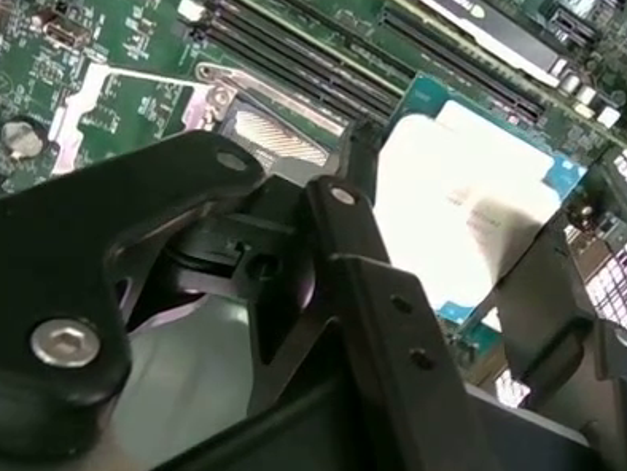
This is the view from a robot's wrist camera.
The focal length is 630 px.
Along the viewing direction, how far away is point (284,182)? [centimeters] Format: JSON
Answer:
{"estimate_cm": 12.2}
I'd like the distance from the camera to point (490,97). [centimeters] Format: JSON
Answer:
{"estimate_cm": 29.4}
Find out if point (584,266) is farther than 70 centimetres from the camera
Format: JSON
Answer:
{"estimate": false}
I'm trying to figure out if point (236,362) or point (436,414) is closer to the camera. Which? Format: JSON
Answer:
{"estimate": "point (436,414)"}
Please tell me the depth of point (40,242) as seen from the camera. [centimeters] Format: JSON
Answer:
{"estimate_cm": 8.0}
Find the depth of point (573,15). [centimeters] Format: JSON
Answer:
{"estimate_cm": 26.7}
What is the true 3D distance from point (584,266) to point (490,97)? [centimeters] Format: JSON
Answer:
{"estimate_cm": 9.9}
